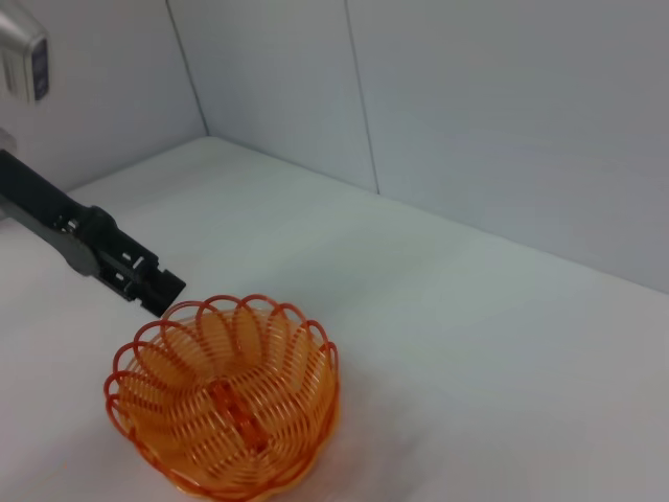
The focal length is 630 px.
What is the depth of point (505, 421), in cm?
37.6
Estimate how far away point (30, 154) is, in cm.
80.1
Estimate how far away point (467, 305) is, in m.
0.476
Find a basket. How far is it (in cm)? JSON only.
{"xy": [226, 402], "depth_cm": 41.5}
